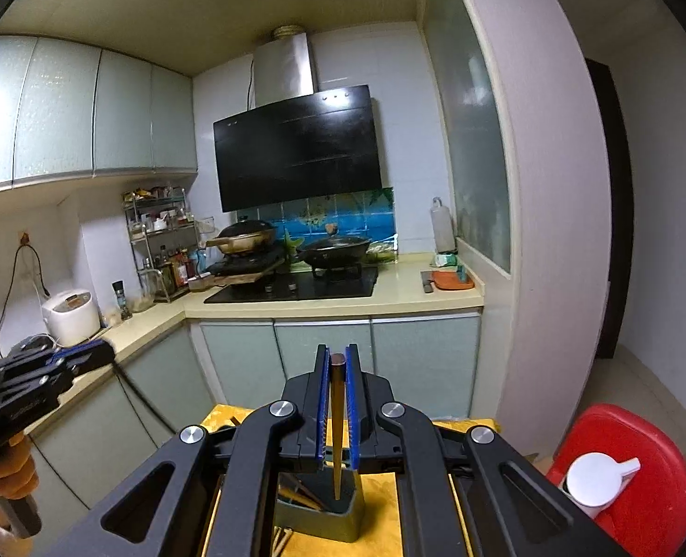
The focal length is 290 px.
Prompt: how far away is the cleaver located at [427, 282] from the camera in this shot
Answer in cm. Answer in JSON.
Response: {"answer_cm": 107.2}

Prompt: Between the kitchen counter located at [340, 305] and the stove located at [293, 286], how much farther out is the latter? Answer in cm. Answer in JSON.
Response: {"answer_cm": 22.2}

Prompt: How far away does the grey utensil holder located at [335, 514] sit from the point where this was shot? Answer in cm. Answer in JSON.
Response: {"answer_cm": 25.3}

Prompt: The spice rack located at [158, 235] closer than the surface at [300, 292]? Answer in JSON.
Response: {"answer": false}

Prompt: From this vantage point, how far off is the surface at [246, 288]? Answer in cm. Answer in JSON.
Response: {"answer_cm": 126.5}

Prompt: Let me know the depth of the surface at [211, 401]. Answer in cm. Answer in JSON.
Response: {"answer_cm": 122.6}

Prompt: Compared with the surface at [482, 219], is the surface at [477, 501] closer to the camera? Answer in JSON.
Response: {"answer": true}

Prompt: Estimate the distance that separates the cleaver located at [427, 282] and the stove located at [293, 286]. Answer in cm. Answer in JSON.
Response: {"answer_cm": 54.7}

